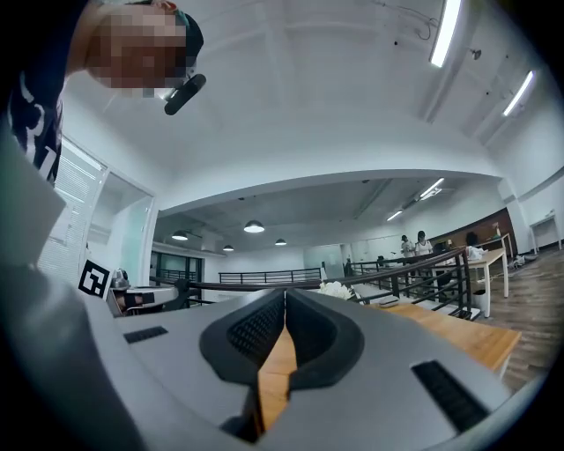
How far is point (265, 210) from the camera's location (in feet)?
17.690

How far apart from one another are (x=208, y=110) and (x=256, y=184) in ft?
6.081

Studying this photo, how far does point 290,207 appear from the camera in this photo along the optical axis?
5.287m

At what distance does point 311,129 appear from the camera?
176.9 cm

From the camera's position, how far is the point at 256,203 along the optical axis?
4.898 meters

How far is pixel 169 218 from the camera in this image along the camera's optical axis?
450.6 cm

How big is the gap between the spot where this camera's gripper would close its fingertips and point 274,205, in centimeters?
508.1

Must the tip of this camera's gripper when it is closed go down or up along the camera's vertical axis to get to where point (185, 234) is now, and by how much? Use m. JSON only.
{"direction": "down", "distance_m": 0.245}

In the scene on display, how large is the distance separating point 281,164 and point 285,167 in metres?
0.096

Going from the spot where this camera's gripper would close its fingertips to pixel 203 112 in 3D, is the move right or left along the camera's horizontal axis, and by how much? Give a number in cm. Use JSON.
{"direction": "left", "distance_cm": 144.7}

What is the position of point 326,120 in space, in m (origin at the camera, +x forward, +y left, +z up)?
(1.777, -0.690, 1.717)

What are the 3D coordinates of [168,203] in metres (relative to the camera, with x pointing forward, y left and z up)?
(1.946, 2.058, 0.417)

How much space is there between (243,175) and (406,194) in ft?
19.463

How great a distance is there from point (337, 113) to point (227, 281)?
8.878 m

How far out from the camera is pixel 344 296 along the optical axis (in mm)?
534

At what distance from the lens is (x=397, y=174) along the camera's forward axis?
1.409 metres

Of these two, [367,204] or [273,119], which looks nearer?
[273,119]

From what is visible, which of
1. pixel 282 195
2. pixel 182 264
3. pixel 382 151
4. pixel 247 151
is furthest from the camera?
pixel 182 264

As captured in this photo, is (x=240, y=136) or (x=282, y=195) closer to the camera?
(x=240, y=136)

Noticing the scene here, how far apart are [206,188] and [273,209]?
3.617 meters

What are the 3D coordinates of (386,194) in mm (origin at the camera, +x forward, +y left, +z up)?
(4290, -3899, 1220)

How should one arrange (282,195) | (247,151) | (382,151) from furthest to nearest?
(282,195) > (247,151) > (382,151)

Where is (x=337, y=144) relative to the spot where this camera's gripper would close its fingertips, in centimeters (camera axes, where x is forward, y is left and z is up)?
(148.7, -73.6, 118.1)

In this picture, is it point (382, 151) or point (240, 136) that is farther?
point (240, 136)

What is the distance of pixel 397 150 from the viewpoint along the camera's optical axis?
1.392 m

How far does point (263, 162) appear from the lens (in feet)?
5.648

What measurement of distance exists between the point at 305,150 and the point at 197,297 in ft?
30.819
